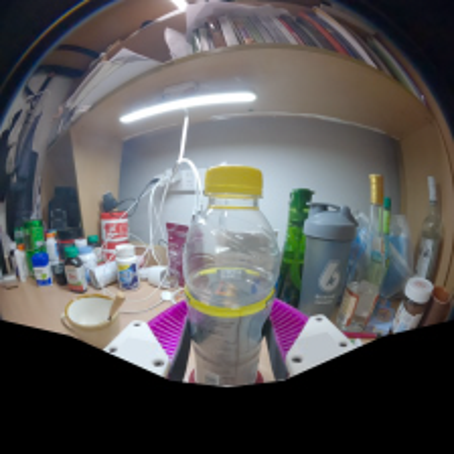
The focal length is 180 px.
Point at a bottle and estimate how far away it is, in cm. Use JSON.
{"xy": [230, 274], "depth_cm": 8.2}
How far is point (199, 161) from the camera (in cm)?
59.6
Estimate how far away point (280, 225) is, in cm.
56.2
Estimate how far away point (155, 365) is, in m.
0.055
